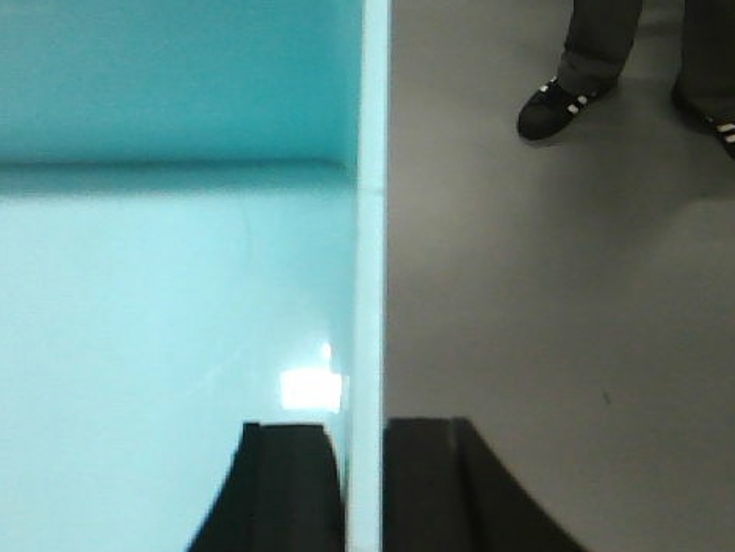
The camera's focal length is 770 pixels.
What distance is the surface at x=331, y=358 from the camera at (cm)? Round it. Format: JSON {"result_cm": 24}
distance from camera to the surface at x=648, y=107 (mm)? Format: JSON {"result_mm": 1589}
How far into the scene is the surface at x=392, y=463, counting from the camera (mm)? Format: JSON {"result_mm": 100}
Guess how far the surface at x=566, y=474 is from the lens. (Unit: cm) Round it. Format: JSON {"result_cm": 124}
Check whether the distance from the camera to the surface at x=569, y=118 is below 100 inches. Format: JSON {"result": true}
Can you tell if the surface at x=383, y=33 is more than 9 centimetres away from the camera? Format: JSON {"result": true}
